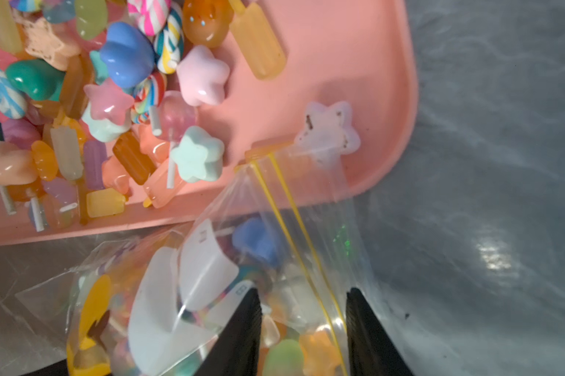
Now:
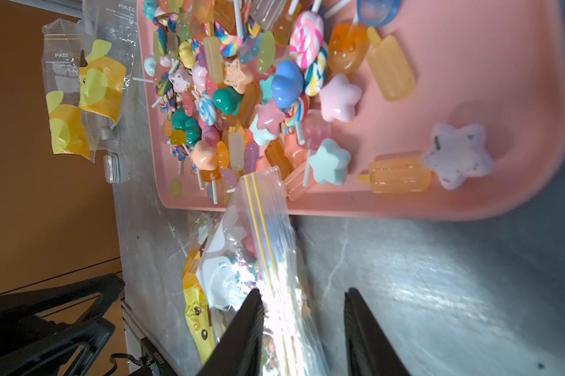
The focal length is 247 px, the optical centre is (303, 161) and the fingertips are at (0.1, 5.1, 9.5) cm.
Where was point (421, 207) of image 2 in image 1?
[300, 192]
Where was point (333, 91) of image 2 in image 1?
[193, 67]
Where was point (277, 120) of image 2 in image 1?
[122, 105]
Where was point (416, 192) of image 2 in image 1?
[294, 178]
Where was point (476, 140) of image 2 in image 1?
[344, 117]
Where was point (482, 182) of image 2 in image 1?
[353, 158]
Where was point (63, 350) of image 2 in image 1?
out of view
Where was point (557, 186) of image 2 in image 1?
[408, 155]
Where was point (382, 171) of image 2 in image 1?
[260, 159]
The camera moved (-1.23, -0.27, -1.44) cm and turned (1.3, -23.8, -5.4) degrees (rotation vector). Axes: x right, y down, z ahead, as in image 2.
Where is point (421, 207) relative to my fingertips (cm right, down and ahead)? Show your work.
In image 1: (300, 192)
Lens distortion: small
Corrected for the turn = (300, 192) rotated by (-1.3, 23.8, 5.4) degrees = (405, 205)
Disparity in x = 405 - 421 = -16 px
Pixels from centre = 405 - 303 = 102 px
Depth = (focal length * move right - pixels from centre * move ahead) / disparity = (247 * (-1.23) - 102 * (-1.44)) / (-16) = (-303.81 - (-146.88)) / (-16) = -156.93 / (-16) = 9.8 cm
Right of the camera = (x - centre x) * depth / focal length = (421 - 303) * 9.8 / 247 = 4.7 cm
Down from the camera = (y - centre y) * depth / focal length = (207 - 161) * 9.8 / 247 = 1.8 cm
Offset = (right, down, depth) - fingertips = (4.7, 1.8, 9.8) - (0.1, 5.1, 9.5) = (4.6, -3.3, 0.3) cm
Between the fingers? no
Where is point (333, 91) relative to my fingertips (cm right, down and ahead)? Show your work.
In image 1: (193, 67)
Lens distortion: small
Corrected for the turn = (193, 67) rotated by (-1.3, 23.8, 5.4) degrees = (310, 76)
Disparity in x = 310 - 333 = -23 px
Pixels from centre = 310 - 303 = 7 px
Depth = (focal length * move right - pixels from centre * move ahead) / disparity = (247 * (-1.23) - 7 * (-1.44)) / (-23) = (-303.81 - (-10.08)) / (-23) = -293.73 / (-23) = 12.8 cm
Right of the camera ≈ 1.5 cm
Down from the camera ≈ -3.4 cm
Offset = (right, down, depth) - fingertips = (1.5, -3.4, 12.8) - (0.1, 5.1, 9.5) = (1.4, -8.5, 3.3) cm
Between the fingers? no
